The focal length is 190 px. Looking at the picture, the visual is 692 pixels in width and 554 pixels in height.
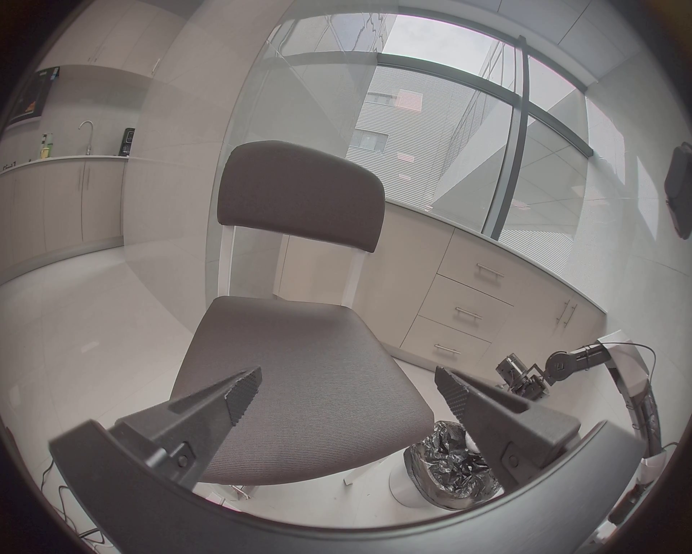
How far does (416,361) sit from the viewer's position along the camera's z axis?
3.290 feet

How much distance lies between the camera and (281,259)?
3.300ft

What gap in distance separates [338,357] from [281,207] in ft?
1.02

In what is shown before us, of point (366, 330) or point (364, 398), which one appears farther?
point (366, 330)

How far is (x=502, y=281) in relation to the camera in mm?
707

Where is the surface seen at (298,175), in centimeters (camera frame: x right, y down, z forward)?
(-9.8, -21.1, 35.1)

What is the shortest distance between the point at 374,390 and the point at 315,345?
0.13m

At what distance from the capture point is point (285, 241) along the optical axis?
3.184 feet

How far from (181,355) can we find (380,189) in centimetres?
96.1

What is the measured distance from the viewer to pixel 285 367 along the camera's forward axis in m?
0.26

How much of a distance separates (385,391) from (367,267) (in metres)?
0.67

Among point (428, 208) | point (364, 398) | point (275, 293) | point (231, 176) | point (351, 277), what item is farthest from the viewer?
point (428, 208)

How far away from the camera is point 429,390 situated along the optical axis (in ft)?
2.75

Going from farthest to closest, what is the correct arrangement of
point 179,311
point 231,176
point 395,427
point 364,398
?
1. point 179,311
2. point 231,176
3. point 364,398
4. point 395,427

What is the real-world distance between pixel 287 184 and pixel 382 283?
64.9 centimetres

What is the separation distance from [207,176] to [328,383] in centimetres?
66.8

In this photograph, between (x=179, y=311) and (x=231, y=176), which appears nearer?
(x=231, y=176)

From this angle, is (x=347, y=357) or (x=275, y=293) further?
(x=275, y=293)

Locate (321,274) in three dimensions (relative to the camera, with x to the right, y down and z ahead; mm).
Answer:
(-128, -15, 961)

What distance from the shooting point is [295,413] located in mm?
195

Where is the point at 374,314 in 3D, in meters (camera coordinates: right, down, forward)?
(0.146, 0.189, 0.938)

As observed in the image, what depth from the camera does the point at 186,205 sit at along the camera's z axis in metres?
0.52

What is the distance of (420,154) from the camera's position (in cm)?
113.9
